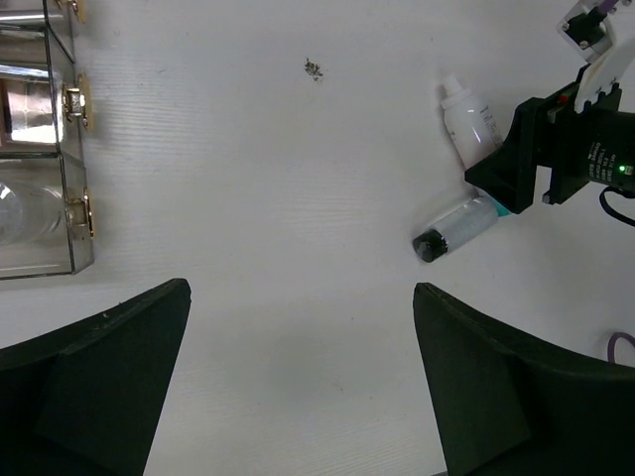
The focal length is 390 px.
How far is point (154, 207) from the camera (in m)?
0.325
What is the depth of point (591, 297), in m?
0.499
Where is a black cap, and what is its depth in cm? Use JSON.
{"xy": [431, 247], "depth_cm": 38.2}
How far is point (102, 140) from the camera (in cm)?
31.0
